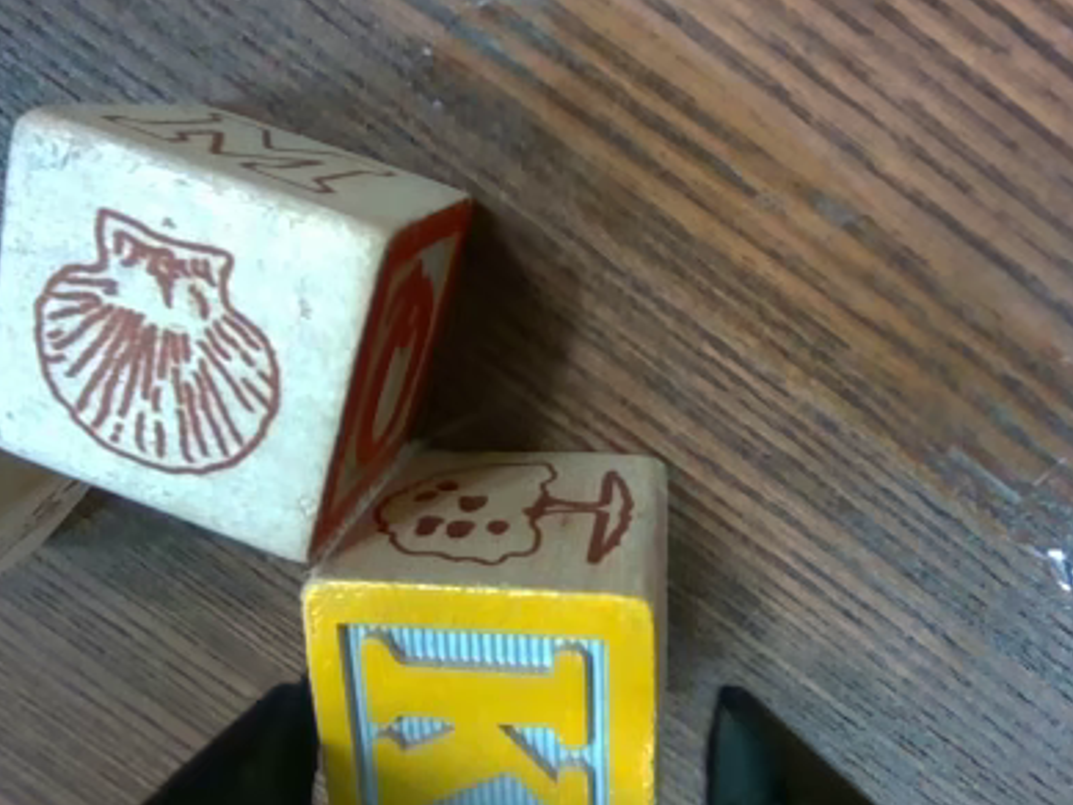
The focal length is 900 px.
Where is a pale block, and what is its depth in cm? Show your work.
Location: (486, 624)
Endpoints: (311, 661), (661, 671)
Size in the image = √((661 - 311)² + (671 - 661)²) = 350 px
True size ≈ 2.9 cm
Depth = focal length · true size / size in the image = 900 · 2.9 / 350 = 7.5 cm
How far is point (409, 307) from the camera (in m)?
0.079
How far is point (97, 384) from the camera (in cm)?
7.2
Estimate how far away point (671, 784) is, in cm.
11.1
